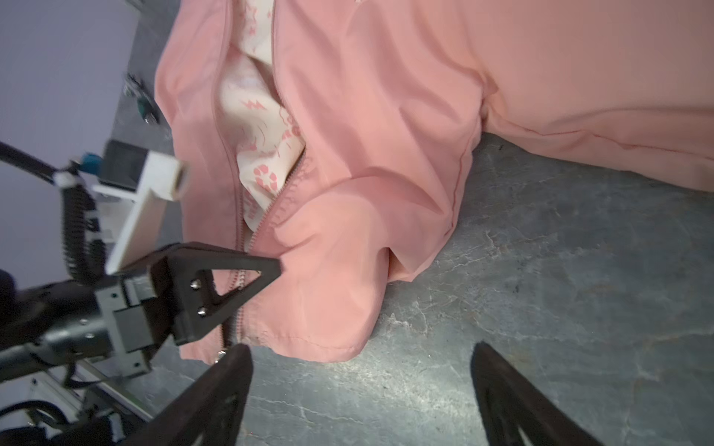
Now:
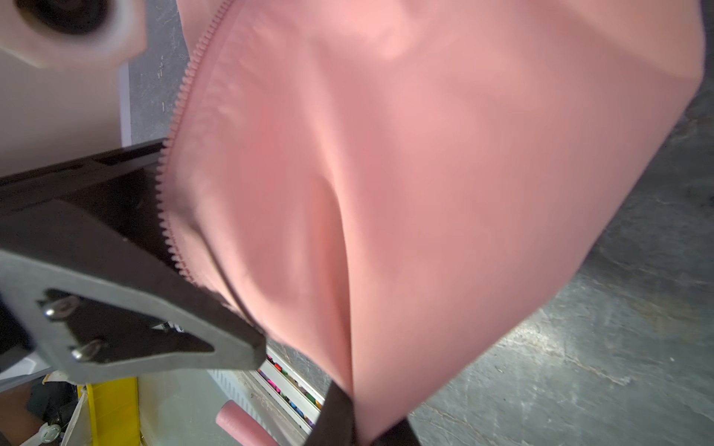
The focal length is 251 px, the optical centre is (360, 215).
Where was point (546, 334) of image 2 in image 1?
[462, 390]
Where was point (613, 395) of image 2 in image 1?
hidden
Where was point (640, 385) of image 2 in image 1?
hidden
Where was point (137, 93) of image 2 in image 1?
hidden
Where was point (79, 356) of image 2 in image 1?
moved
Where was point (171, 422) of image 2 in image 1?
out of view
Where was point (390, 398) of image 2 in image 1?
moved
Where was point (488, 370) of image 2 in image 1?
[432, 432]
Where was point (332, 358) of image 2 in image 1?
moved
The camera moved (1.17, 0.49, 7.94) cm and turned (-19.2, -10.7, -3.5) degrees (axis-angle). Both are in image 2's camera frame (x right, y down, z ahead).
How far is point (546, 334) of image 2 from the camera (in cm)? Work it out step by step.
In image 1: (462, 390)
Lens distortion: small, but non-square pixels can throw off triangulation
Estimated depth ≈ 14.6 cm
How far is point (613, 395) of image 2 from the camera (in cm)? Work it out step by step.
In image 1: hidden, so can't triangulate
Estimated depth ≈ 13.2 cm
